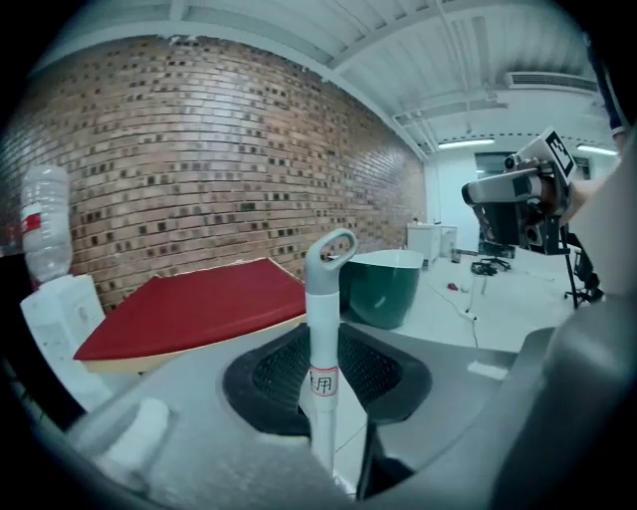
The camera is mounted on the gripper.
From the look of it, the surface at (242, 174) is 0.76 meters from the camera.
The surface at (437, 262) has a depth from the camera of 2.79 meters.
The estimated depth of the surface at (363, 219) from the camera is 1.58 meters.
From the camera's viewpoint, the farther of the surface at (273, 158) and the surface at (430, 240) is the surface at (430, 240).
The surface at (432, 233) lies at roughly 2.25 meters from the camera.
Relative to the camera, the surface at (315, 163) sits at a depth of 1.09 meters.
The distance from the surface at (432, 233) to the surface at (315, 163) is 2.33 meters.
